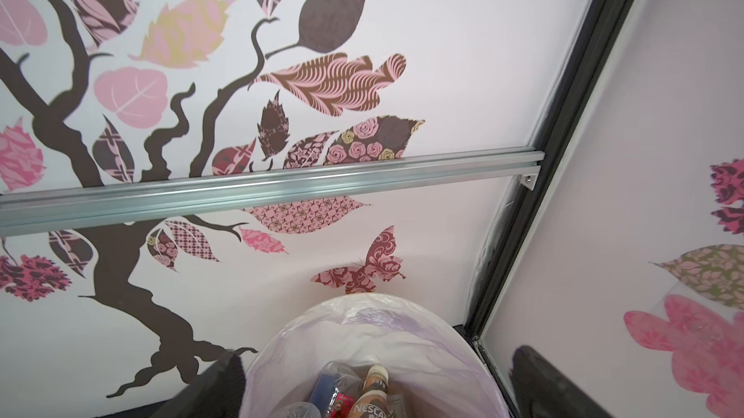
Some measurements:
left or right of the jaws: the aluminium rail at pixel x=249, y=192
Use a full sentence.
To reach the aluminium rail at pixel x=249, y=192, the hand has to go left.
Question for the scene: gripper goes 5.9 inches ahead in its facing direction — is the aluminium rail at pixel x=249, y=192 still beyond it?
yes
